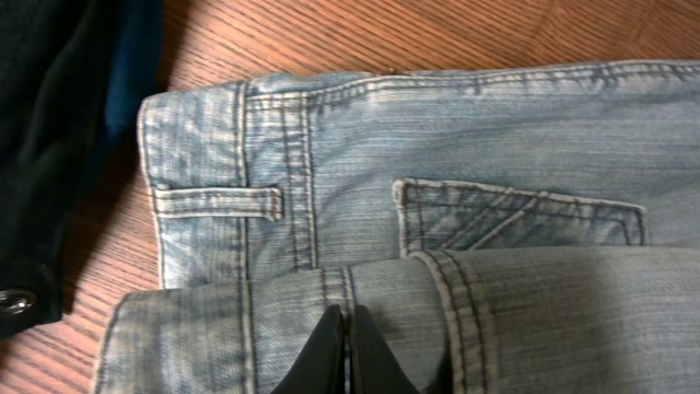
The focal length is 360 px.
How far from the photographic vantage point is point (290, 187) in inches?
5.56

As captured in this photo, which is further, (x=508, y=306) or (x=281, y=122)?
(x=281, y=122)

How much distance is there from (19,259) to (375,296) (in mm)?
130

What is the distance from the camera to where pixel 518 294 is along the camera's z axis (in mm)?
110

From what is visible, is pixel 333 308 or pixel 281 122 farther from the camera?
pixel 281 122

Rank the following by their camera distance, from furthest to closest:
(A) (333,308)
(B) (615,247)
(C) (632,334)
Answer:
(B) (615,247), (C) (632,334), (A) (333,308)

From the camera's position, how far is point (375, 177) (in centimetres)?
14.0

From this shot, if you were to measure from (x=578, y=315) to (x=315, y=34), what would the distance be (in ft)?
0.46

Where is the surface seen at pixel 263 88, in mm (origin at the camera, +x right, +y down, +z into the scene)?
(-33, -41, 132)

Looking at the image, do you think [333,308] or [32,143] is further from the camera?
[32,143]

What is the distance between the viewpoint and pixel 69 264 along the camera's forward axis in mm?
156

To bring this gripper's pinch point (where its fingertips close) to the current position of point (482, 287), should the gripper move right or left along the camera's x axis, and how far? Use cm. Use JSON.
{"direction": "right", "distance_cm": 4.2}

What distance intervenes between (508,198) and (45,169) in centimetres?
17.0

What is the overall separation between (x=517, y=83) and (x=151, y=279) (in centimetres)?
17.2

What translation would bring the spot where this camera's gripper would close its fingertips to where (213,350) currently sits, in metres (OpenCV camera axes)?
(-0.038, 0.010, 0.005)

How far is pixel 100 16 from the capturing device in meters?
0.12

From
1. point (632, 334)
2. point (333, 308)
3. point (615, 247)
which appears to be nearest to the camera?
point (333, 308)

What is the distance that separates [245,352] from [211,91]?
9.3 centimetres

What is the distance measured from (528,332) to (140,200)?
157 millimetres

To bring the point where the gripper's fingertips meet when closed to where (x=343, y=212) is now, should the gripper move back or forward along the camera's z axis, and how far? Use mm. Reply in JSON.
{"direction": "forward", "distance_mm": 50}

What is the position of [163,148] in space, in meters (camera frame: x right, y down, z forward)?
(-0.071, -0.019, 0.134)

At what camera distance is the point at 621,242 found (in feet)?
0.48

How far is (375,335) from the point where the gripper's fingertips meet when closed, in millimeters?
22

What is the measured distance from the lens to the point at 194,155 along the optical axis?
135 mm

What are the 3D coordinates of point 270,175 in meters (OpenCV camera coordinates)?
(-0.031, -0.009, 0.139)

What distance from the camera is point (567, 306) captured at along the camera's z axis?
0.366 feet

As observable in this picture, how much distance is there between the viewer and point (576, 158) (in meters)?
0.14
